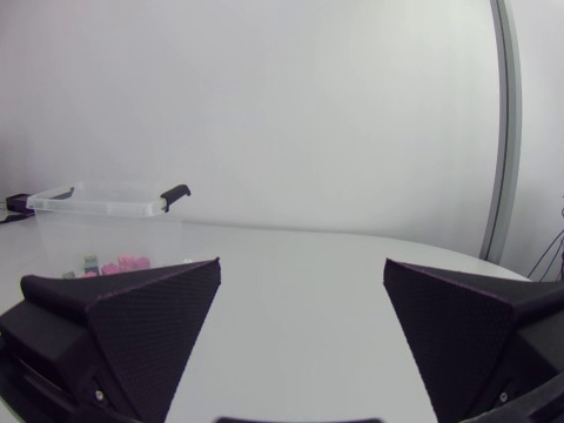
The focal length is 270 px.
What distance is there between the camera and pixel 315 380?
0.880ft

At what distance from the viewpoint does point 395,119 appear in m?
0.72

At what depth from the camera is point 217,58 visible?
704 mm

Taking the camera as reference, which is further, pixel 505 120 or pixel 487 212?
pixel 487 212

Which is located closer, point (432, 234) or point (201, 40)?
point (201, 40)

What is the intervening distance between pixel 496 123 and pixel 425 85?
0.32 meters

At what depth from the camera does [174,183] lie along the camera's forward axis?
2.678ft

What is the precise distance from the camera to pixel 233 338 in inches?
13.29

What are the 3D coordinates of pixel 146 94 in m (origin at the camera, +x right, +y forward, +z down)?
(-0.459, 0.745, -0.377)

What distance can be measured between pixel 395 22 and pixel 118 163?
1046 mm

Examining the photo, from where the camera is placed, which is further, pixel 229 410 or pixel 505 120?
pixel 505 120

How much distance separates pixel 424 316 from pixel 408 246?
69.5 cm

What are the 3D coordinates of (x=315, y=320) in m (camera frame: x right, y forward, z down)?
(0.049, 0.388, 0.169)

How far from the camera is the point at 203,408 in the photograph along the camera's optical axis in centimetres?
21.7

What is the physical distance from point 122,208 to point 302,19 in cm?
72.5

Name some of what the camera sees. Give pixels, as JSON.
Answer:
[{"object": "container", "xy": [99, 201]}]

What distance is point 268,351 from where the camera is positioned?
0.32 metres

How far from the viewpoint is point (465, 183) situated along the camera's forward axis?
74.9 centimetres
